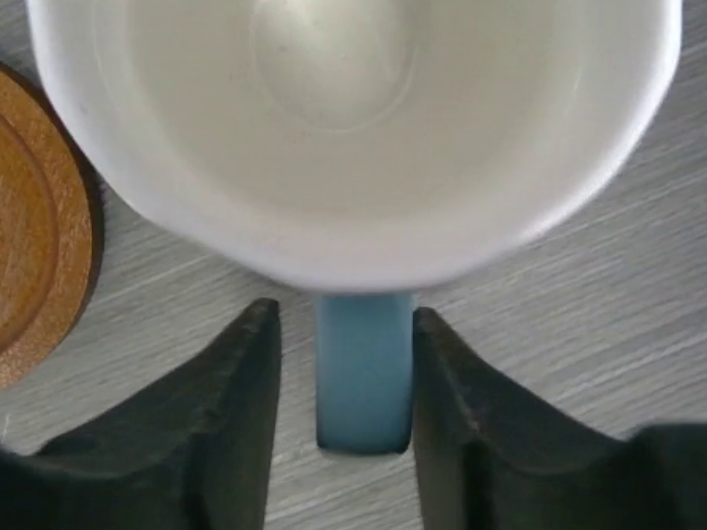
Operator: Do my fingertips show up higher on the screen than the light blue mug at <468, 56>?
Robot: No.
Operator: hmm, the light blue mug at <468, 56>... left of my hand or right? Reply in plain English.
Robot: In the photo, the light blue mug at <468, 56> is found to the right of the gripper.
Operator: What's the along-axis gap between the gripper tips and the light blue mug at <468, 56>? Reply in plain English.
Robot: The fingertips would draw even with the light blue mug at <468, 56> after a forward move of 0.7 centimetres.
